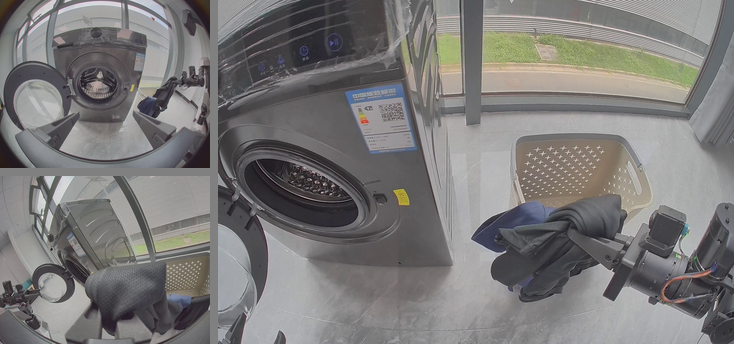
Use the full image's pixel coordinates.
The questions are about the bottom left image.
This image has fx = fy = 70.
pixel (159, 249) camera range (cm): 83
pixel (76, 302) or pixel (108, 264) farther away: pixel (76, 302)
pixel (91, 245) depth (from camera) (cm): 30
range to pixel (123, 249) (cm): 48
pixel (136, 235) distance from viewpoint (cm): 87
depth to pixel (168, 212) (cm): 52
